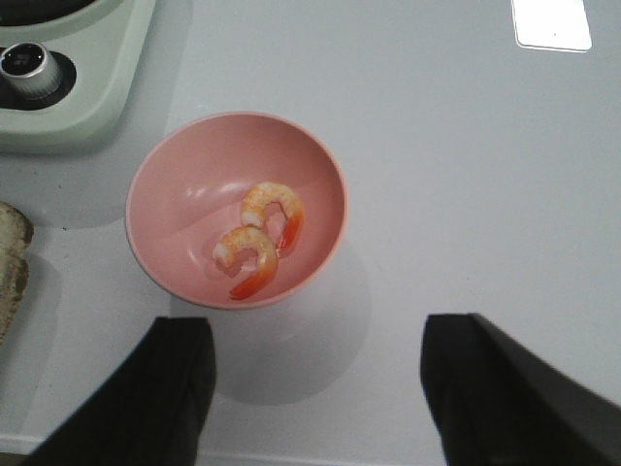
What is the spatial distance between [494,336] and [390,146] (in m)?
0.30

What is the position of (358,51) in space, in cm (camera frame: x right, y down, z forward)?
(4.5, -15.0, 42.3)

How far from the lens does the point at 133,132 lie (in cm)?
38.2

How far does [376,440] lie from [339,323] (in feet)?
0.24

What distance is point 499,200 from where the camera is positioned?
1.192 ft

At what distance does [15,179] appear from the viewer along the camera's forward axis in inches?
14.24

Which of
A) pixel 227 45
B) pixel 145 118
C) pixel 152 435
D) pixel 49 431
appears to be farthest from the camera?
pixel 227 45

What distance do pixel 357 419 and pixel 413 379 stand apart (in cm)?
4.4

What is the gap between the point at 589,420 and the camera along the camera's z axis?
0.236ft

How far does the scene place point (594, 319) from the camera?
32.6cm

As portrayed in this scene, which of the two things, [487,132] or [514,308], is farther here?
[487,132]

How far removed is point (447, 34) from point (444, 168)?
14.2 cm

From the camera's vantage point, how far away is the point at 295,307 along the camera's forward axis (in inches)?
12.87

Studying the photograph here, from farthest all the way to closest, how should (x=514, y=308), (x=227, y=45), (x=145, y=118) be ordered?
1. (x=227, y=45)
2. (x=145, y=118)
3. (x=514, y=308)

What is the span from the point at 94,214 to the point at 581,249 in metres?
0.35

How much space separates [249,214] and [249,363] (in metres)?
0.10

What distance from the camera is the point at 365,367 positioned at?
31.1cm

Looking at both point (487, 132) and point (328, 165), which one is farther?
point (487, 132)

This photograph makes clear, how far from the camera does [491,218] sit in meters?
0.36

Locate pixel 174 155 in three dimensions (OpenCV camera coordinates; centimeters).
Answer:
(-8.8, -4.3, 31.5)

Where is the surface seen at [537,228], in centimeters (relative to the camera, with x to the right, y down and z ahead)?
(16.9, 0.5, 35.4)

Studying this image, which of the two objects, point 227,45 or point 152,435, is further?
point 227,45

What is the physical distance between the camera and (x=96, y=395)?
0.09 metres
